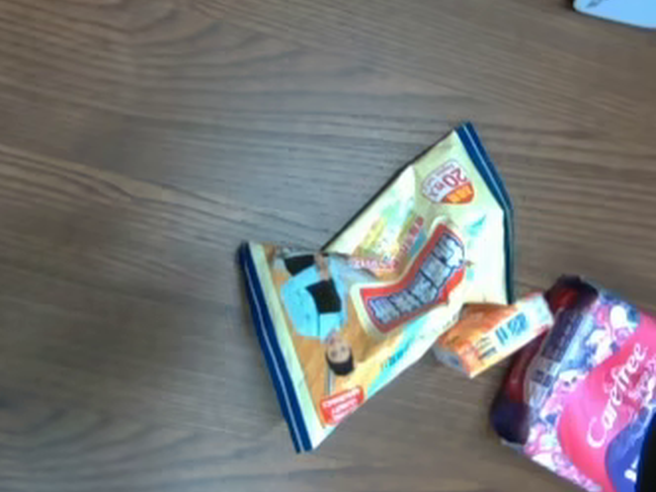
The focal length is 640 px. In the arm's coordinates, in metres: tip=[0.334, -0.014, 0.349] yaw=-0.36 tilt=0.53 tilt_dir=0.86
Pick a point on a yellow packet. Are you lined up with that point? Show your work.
Yellow packet: pixel (356, 303)
Spot straight below the gripper: (188, 287)
Offset right in the picture ≈ 0.106 m
Offset up in the picture ≈ -0.008 m
Picture right, in the arm's axes = (cos(yaw), sin(yaw)) = (cos(-0.36), sin(-0.36)) = (0.936, -0.352)
Picture up, in the arm's axes = (-sin(yaw), cos(yaw)) = (0.352, 0.936)
Move = offset right · picture right + offset up · picture up = 0.106 · (0.936, -0.352) + (-0.008) · (0.352, 0.936) = (0.096, -0.045) m
Target = tip + move = (0.334, -0.014) + (0.096, -0.045) = (0.430, -0.059) m
Distance to move = √(0.096² + (-0.045)²) = 0.106 m
Lined up (within 0.02 m)? 0.106 ≥ 0.02, so no
